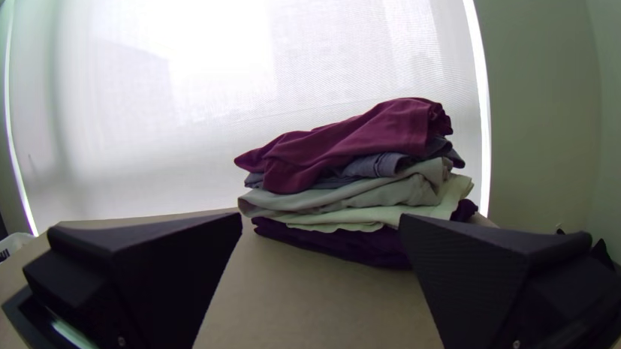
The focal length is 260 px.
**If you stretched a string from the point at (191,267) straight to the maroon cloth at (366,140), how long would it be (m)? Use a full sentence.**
Between the point at (191,267) and the maroon cloth at (366,140), the distance is 0.243m.

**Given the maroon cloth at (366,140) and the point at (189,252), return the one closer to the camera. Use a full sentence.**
Between the maroon cloth at (366,140) and the point at (189,252), the one closer to the camera is the point at (189,252).

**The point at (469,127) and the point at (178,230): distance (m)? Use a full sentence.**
The distance from the point at (469,127) to the point at (178,230) is 0.760m.

